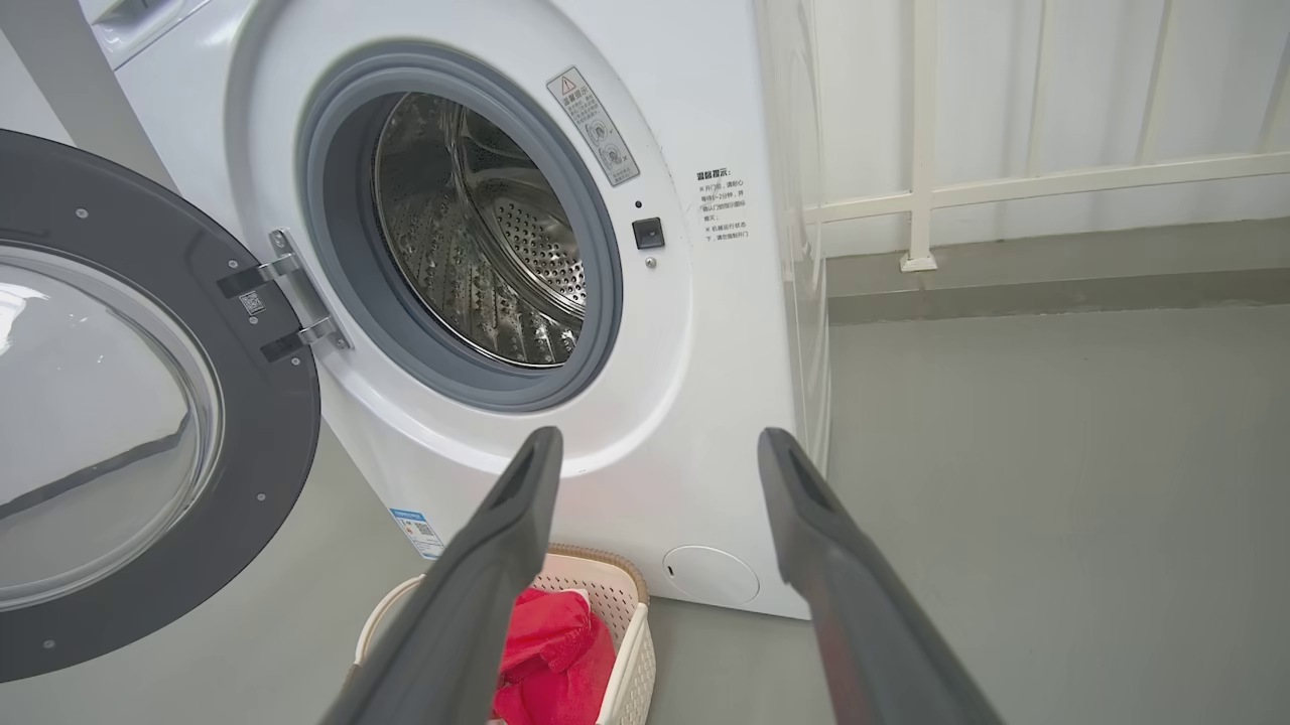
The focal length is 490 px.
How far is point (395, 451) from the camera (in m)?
0.602
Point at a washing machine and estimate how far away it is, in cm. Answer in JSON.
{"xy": [481, 248], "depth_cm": 74.7}
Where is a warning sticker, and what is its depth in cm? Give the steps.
Pixel: (566, 87)
Edge pixels: (560, 75), (629, 179)
Span in the image = √((629 − 560)² + (179 − 75)²) = 125 px
Physical span ≈ 8.1 cm
Depth = focal length × physical span / span in the image = 490 × 8.1 / 125 = 31.8 cm
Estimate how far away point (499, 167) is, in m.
0.677
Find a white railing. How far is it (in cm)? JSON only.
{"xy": [1149, 172], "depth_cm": 81.7}
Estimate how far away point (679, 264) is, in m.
0.368
